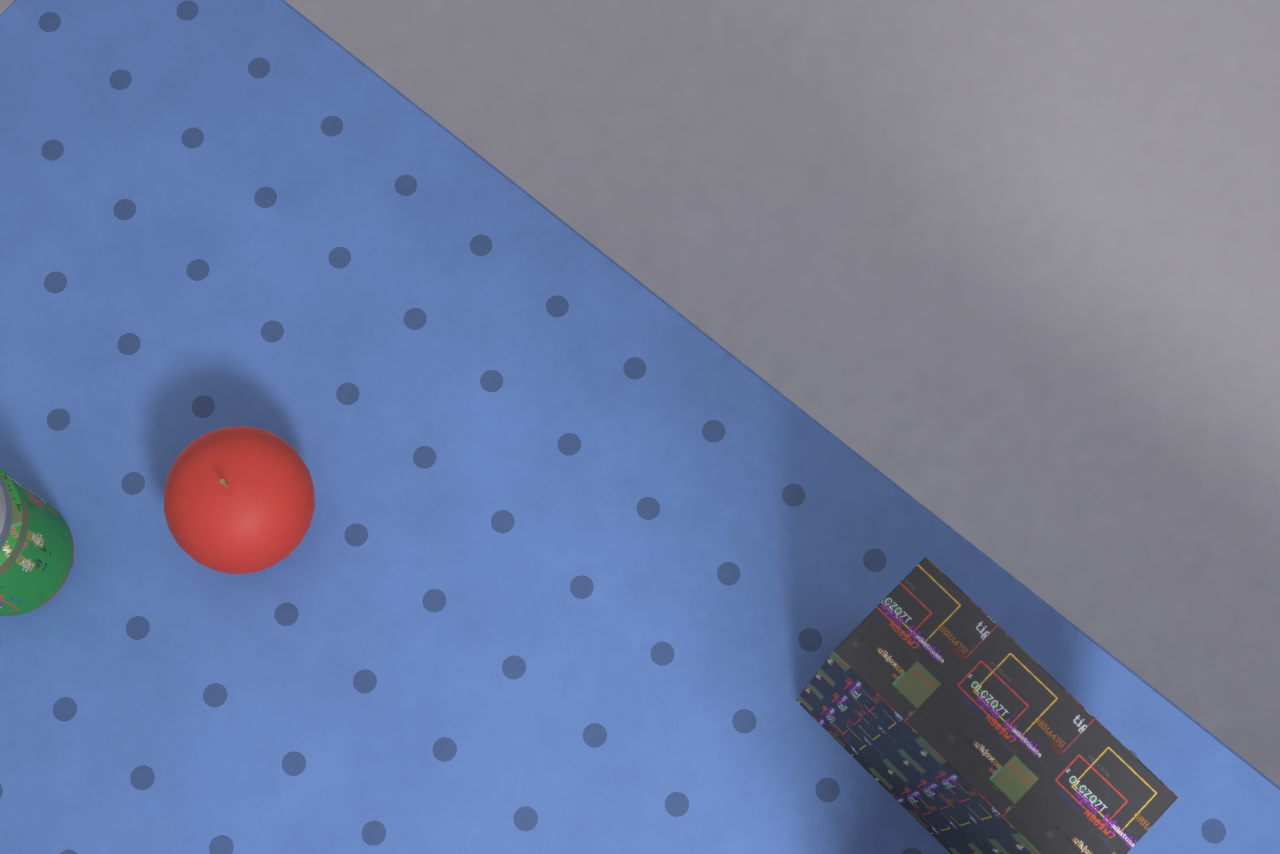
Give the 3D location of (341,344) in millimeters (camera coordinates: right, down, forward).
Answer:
(-174, -48, 1142)

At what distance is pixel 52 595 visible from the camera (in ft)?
3.595

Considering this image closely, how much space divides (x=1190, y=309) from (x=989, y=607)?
0.877 meters

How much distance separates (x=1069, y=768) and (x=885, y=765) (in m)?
0.155

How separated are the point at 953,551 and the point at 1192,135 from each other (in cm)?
96.6

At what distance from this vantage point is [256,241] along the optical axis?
1157 millimetres

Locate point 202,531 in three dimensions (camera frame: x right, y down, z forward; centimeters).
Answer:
(-23.4, 5.6, 104.5)

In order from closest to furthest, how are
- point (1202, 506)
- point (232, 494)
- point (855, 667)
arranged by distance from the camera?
1. point (855, 667)
2. point (232, 494)
3. point (1202, 506)

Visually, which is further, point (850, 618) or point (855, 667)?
point (850, 618)

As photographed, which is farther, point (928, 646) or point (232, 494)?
point (232, 494)

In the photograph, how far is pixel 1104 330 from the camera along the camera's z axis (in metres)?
1.882

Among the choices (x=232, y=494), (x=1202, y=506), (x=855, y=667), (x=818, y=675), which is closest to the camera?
(x=855, y=667)

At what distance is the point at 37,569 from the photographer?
105.2 cm

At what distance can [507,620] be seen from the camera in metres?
1.103

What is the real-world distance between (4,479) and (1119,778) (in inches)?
22.71

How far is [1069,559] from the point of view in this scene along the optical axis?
5.995ft

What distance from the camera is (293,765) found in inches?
42.62

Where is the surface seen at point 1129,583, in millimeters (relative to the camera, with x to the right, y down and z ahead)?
(456, 146, 1822)

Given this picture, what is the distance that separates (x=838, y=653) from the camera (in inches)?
35.08

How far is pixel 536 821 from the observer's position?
1.076 metres

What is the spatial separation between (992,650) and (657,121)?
112.6 cm

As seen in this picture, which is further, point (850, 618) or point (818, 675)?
point (850, 618)

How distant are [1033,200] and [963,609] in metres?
1.089
